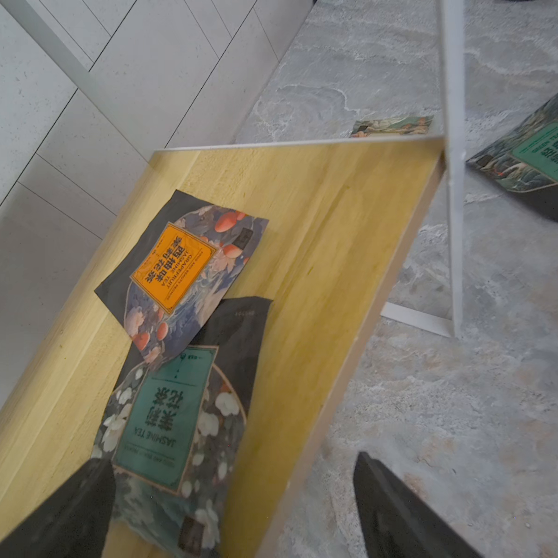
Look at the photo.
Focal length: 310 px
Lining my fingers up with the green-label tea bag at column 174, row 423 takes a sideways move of 22 mm left.
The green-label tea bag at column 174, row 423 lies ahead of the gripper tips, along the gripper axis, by 19 mm.
